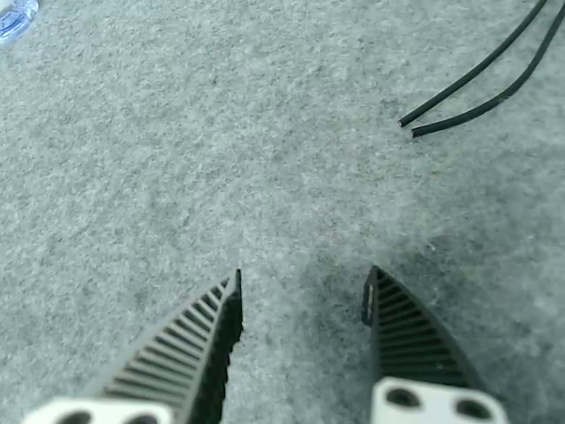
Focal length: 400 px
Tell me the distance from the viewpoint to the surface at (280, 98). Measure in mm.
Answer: 231 mm
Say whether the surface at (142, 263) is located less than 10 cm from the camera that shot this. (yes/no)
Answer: no
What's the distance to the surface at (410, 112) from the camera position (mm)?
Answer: 203 mm
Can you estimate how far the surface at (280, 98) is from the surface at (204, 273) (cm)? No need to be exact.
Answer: 11 cm
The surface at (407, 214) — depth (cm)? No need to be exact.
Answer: 18 cm
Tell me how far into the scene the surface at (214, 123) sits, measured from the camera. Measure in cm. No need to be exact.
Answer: 24 cm
